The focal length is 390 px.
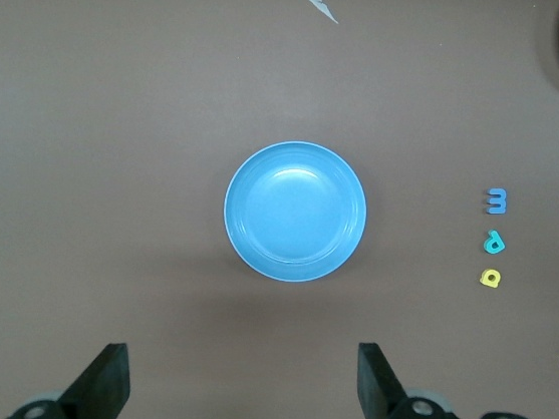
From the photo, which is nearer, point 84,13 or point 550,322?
point 84,13

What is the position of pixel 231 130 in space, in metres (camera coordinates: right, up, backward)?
(-0.069, 0.113, -0.554)

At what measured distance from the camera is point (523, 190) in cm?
57.1

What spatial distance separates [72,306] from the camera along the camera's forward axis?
57.5cm

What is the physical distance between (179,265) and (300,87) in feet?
1.02

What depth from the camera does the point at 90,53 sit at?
54.0 centimetres

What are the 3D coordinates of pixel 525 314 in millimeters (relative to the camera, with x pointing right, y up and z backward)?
(367, -157, -589)

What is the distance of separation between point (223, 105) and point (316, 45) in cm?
15.6

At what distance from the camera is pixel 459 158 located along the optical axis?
0.56m

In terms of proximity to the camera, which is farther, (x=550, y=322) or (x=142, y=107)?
(x=550, y=322)

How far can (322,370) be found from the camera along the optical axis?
590 millimetres

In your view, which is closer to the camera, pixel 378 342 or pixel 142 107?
pixel 142 107

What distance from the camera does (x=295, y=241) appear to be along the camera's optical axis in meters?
0.56

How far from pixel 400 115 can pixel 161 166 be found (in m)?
0.35

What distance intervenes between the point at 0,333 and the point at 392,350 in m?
0.59

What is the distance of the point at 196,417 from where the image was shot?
23.42 inches

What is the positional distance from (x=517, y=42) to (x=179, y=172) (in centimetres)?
51.4

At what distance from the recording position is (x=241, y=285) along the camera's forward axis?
57.6cm

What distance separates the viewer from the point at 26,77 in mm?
541

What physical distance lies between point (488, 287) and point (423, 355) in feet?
0.46

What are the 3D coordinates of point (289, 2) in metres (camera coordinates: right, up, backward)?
(0.014, 0.291, -0.539)
